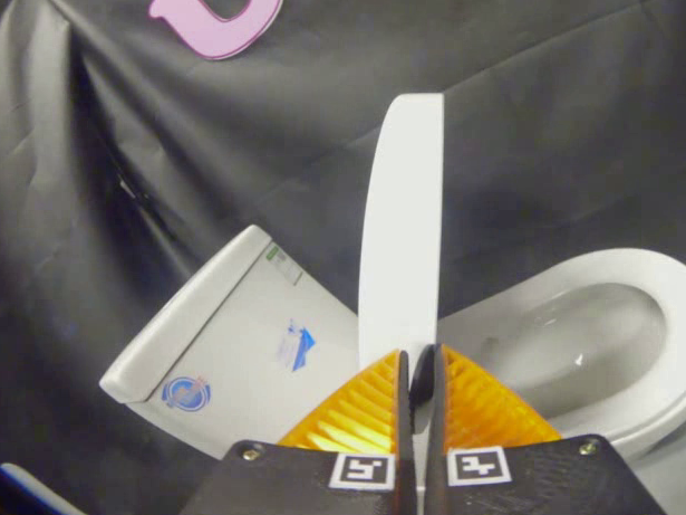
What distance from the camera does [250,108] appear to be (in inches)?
27.67

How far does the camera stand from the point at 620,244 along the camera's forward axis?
653mm

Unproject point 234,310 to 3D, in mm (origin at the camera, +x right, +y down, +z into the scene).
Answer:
(-128, 72, 415)

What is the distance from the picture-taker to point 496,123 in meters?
0.592

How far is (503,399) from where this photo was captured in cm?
10.0

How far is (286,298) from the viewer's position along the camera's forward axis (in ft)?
1.642

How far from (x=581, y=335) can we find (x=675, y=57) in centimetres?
64.4

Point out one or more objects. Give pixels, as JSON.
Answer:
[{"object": "toilet lid", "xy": [402, 223]}]

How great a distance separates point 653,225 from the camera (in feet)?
1.965

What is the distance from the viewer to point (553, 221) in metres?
0.673

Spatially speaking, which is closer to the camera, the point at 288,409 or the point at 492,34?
the point at 288,409

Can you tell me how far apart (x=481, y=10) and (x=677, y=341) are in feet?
2.161

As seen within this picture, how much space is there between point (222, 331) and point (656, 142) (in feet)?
2.732

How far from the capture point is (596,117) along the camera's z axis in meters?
0.516

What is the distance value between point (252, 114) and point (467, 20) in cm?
48.3

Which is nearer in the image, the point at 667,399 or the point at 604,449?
the point at 604,449

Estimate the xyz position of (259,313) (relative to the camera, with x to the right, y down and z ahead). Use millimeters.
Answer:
(-105, 80, 444)

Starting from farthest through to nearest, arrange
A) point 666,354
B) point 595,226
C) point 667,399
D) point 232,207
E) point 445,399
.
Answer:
1. point 232,207
2. point 595,226
3. point 666,354
4. point 667,399
5. point 445,399
